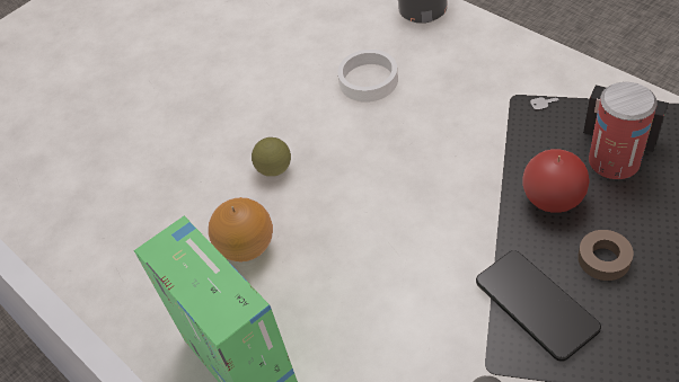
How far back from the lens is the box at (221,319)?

749 millimetres.

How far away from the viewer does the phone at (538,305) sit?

Its depth is about 931 millimetres.

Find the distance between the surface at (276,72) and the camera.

The depth is 1255 millimetres.

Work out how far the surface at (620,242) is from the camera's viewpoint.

The depth is 959 millimetres.

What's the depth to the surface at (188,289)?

Its depth is about 775 millimetres.

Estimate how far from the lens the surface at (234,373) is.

The surface at (234,373) sits about 780 millimetres away.

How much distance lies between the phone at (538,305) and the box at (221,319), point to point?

393 millimetres or so.

